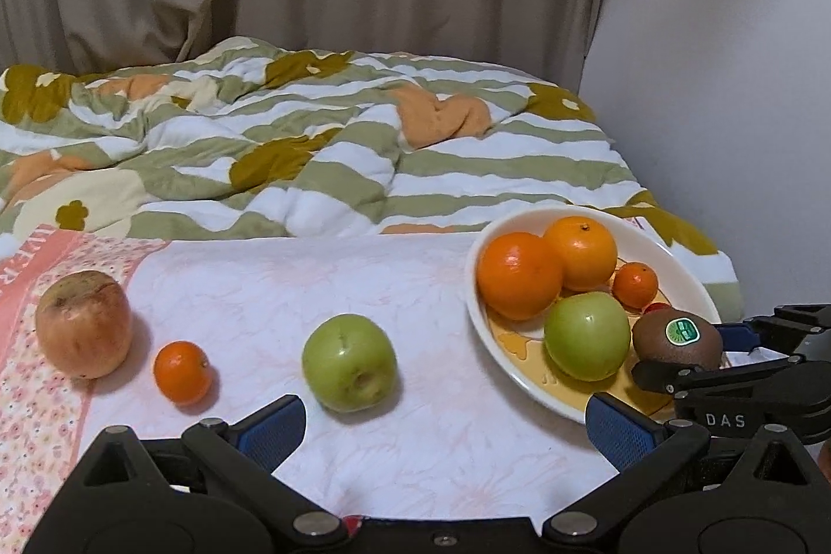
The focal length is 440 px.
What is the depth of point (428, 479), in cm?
22.4
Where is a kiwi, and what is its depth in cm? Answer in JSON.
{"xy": [676, 339], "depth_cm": 23.3}
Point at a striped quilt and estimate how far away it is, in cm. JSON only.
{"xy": [306, 148], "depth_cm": 69.4}
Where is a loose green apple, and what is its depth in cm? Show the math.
Location: (348, 362)
Opposite edges: (335, 316), (362, 410)
Span in the image = √((362 − 335)² + (410 − 316)²) = 98 px
Real span ≈ 5.2 cm
Depth = focal length × real span / span in the image = 440 × 5.2 / 98 = 23.3 cm
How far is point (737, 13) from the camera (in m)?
0.59
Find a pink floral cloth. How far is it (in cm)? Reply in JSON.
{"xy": [386, 272], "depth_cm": 31.8}
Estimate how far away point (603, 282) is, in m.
0.31
